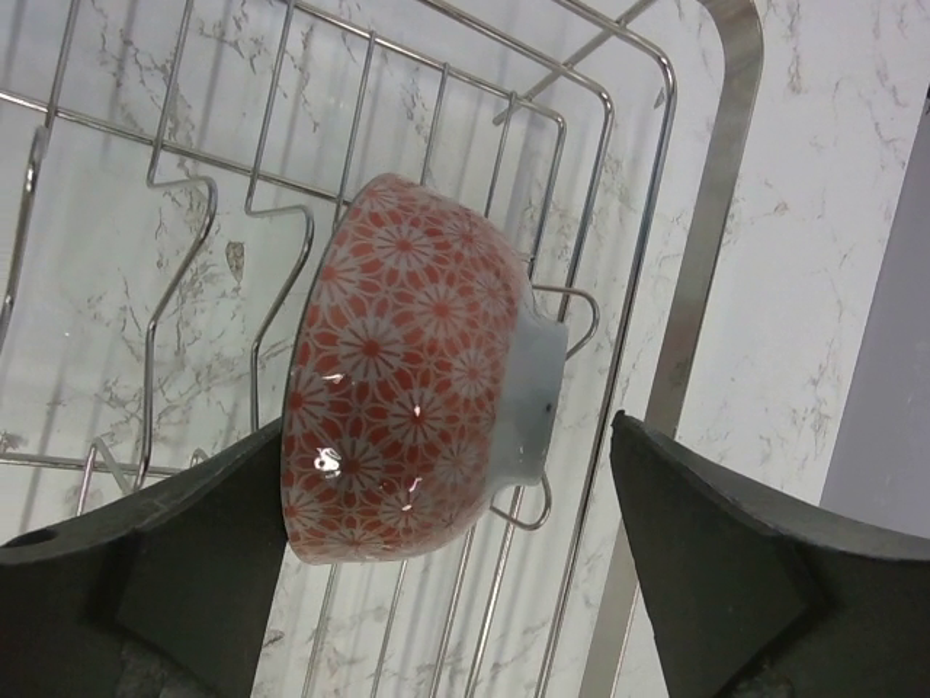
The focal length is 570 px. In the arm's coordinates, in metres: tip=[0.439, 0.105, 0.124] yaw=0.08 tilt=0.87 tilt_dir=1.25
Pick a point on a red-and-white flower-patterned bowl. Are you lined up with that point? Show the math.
Red-and-white flower-patterned bowl: pixel (425, 381)
Going straight down, the gripper lands at: (455, 429)
Gap right in the image: about -0.016 m
Gap up in the image: about 0.016 m
Image right, in the arm's axes = (cos(yaw), sin(yaw)) = (cos(0.08), sin(0.08)) = (0.997, 0.080)
Image up, in the arm's axes = (-sin(yaw), cos(yaw)) = (-0.080, 0.997)
Move = gap right * image right + gap up * image up = -0.016 * (0.997, 0.080) + 0.016 * (-0.080, 0.997) = (-0.017, 0.015) m
Target = tip + move = (0.439, 0.105) + (-0.017, 0.015) = (0.422, 0.120) m
Length of the move = sqrt((-0.017)^2 + 0.015^2) = 0.023 m
Lined up (within 0.02 m)? 0.023 >= 0.02, so no
